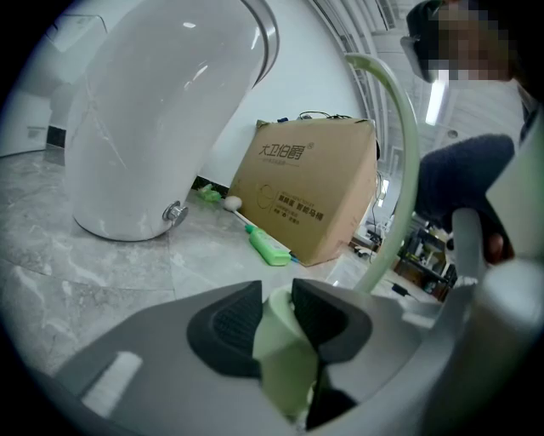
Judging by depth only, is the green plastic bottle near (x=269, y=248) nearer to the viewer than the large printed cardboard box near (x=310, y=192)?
yep
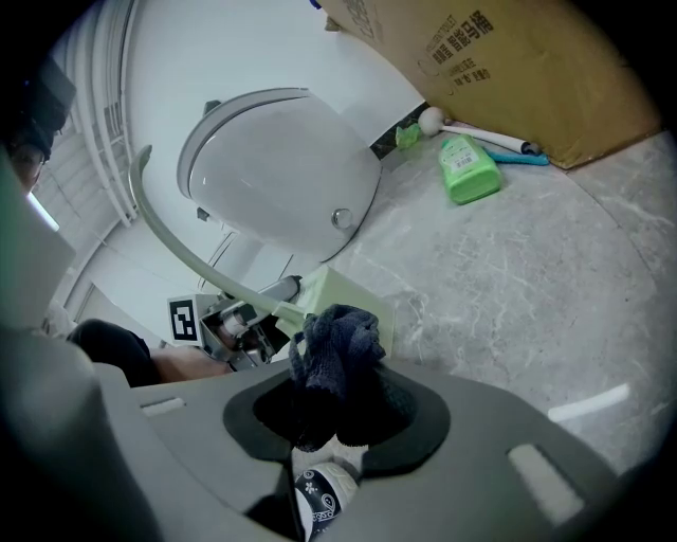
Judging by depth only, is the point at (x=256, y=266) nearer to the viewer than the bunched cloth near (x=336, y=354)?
nope
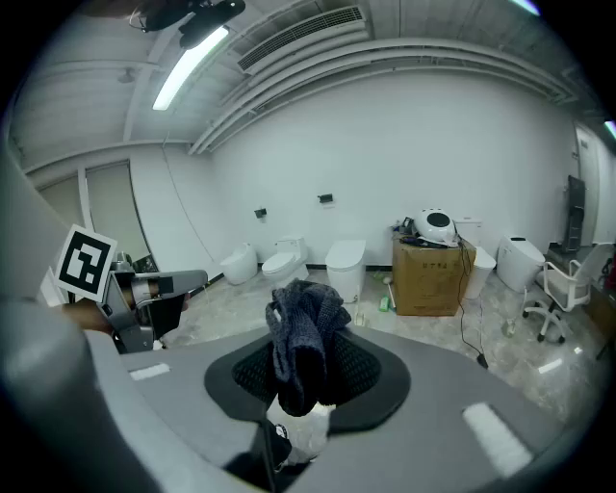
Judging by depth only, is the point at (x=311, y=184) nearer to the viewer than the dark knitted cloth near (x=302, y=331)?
nope
